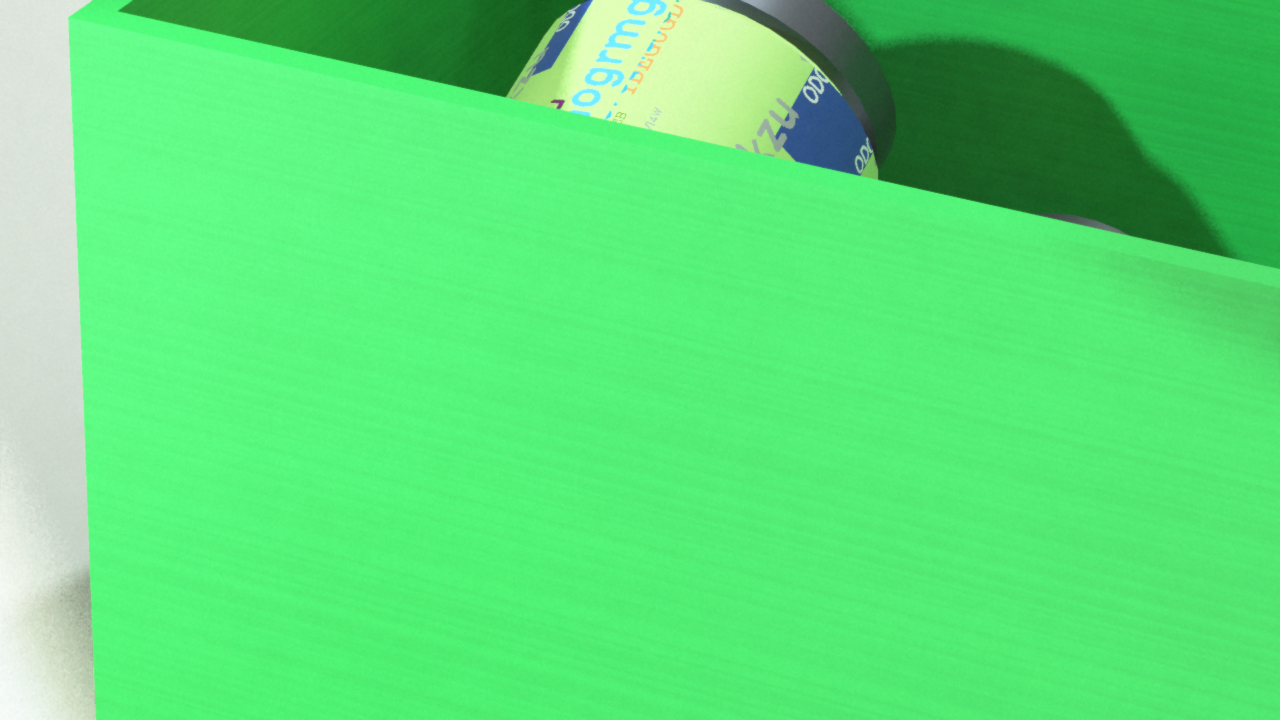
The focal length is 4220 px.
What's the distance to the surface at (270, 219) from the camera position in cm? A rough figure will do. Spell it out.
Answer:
Seventy-nine centimetres.
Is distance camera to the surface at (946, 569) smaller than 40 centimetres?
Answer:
No.
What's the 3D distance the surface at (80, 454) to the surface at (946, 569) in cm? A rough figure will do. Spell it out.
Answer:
Thirty-eight centimetres.
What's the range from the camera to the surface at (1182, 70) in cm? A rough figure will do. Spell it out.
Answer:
Ninety-two centimetres.
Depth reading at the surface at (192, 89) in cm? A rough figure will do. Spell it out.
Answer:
Seventy-nine centimetres.
